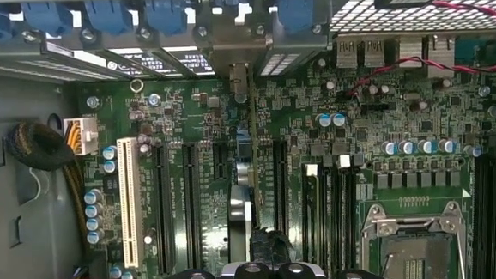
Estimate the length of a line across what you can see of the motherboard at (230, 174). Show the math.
Physical span ≈ 27.4 cm
Edge pixels: (84, 170), (473, 182)
Span in pixels = √((473 − 84)² + (182 − 170)²) = 389 px
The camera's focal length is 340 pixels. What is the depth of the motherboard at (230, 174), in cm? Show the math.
Depth = focal length × physical span / span in pixels = 340 × 27.4 / 389 = 23.9 cm
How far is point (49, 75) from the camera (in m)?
0.186
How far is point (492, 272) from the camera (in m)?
0.243
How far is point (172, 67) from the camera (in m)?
0.175
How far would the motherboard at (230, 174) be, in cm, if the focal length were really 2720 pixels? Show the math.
Depth = focal length × physical span / span in pixels = 2720 × 27.4 / 389 = 191.6 cm
